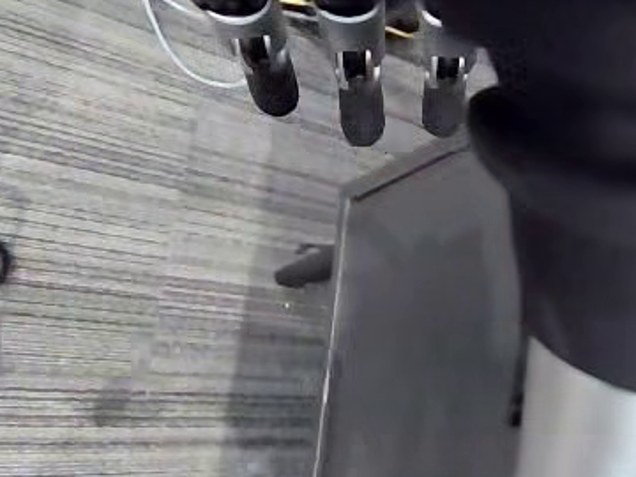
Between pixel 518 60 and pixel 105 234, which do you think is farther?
pixel 105 234

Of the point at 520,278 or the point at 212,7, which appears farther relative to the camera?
the point at 212,7

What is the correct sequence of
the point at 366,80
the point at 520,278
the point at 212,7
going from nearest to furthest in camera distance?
1. the point at 520,278
2. the point at 212,7
3. the point at 366,80

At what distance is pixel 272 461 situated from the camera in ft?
2.136

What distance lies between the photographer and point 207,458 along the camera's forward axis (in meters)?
0.626

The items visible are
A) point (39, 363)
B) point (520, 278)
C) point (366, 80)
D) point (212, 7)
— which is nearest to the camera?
point (520, 278)

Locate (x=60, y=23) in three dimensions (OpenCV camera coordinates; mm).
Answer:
(-266, -229, 618)

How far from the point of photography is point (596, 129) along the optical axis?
55 millimetres

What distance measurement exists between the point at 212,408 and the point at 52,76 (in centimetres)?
38.8

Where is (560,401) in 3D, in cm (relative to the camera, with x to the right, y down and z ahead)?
(4.3, 2.9, 9.0)

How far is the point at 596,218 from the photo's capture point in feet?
0.200

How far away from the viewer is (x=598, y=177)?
5.7 centimetres

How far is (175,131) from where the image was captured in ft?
2.115

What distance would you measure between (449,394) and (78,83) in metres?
0.520

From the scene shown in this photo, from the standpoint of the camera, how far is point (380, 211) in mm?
397

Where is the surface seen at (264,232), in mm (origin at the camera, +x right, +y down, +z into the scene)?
(-61, -8, 668)

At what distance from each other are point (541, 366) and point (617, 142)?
5.2 centimetres

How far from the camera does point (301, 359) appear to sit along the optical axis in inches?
26.44

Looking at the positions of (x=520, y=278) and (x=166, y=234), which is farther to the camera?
(x=166, y=234)

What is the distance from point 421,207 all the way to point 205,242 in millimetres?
355

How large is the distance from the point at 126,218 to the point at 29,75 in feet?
0.562

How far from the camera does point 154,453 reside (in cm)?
60.9
